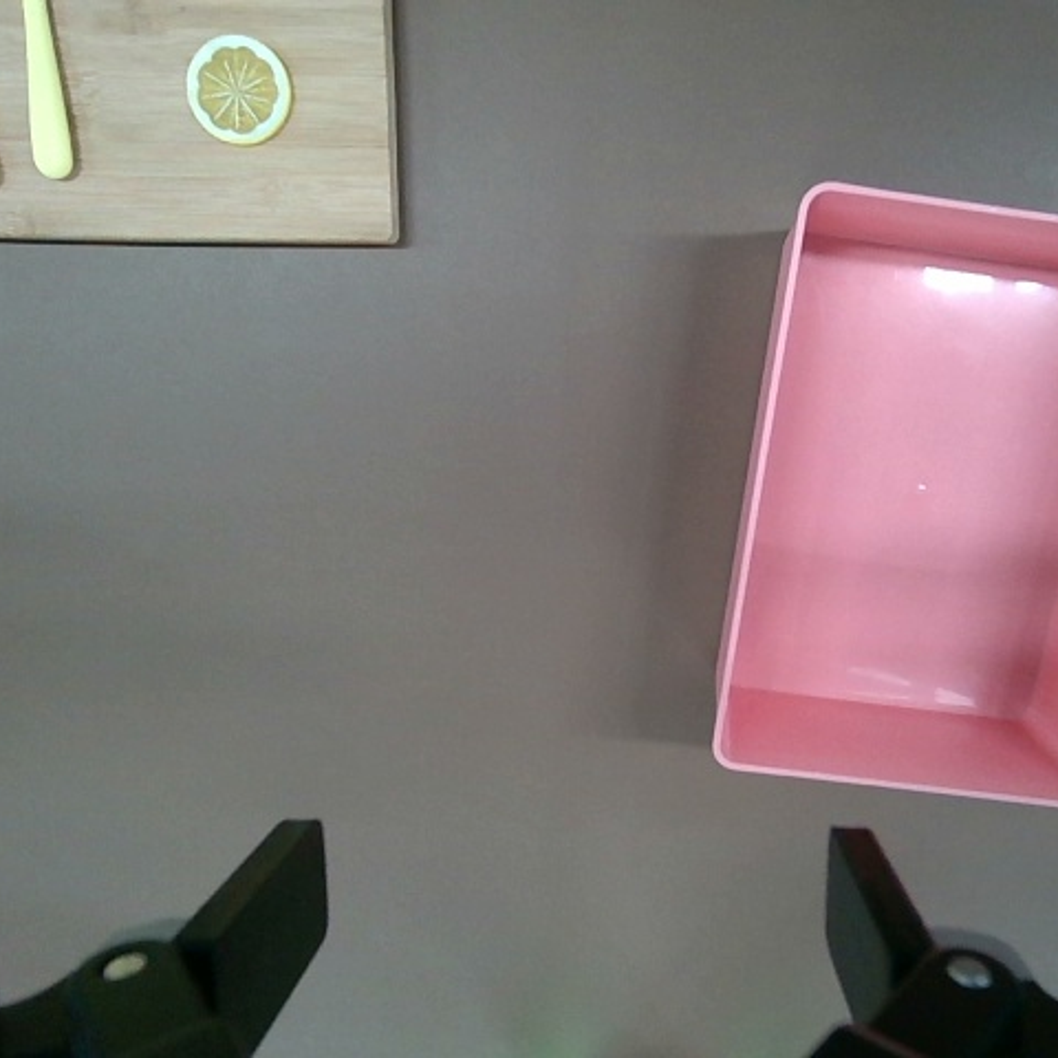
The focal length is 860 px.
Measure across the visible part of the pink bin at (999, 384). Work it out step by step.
True span ≈ 32.0 cm
Edges: (941, 791), (1031, 214)
Span in the image = √((1031 - 941)² + (791 - 214)²) = 584 px
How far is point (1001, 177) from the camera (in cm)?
51.4
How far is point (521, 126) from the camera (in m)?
0.508
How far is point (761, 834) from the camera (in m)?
0.616
